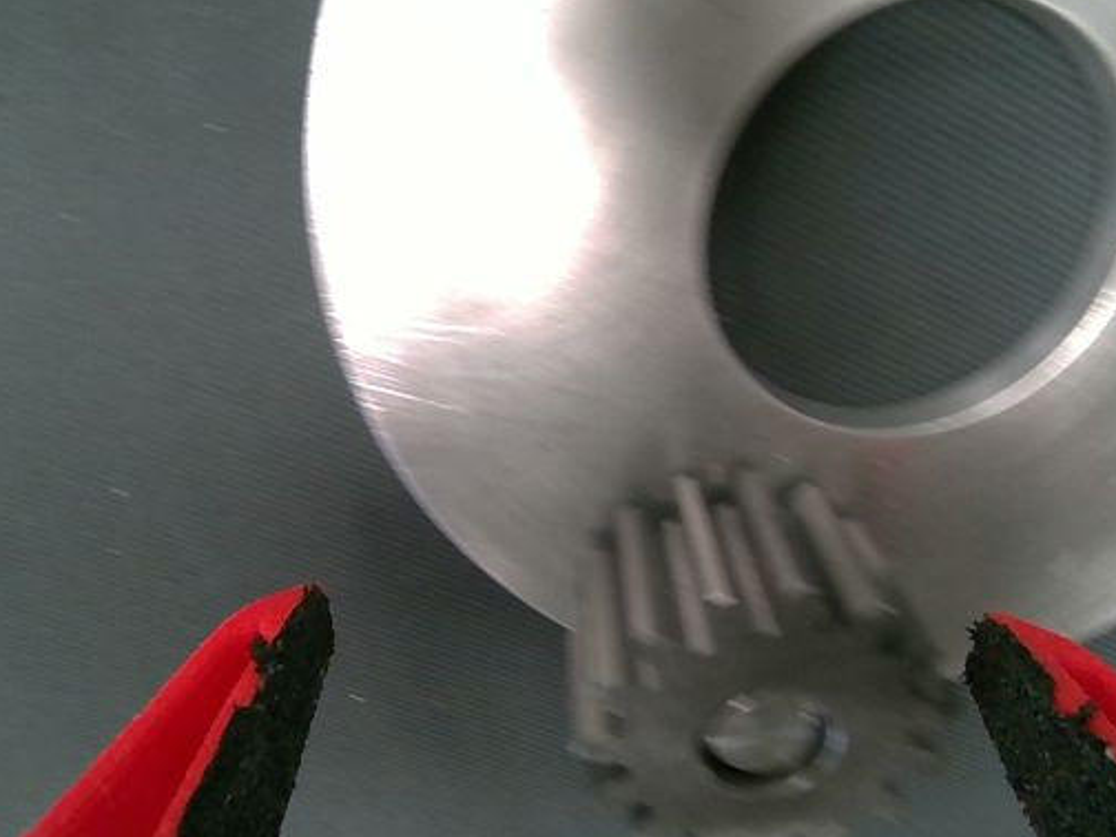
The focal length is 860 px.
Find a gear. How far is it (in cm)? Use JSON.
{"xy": [758, 703], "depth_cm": 9.3}
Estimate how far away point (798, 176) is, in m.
0.10
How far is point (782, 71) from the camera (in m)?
0.09
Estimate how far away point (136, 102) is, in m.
0.09
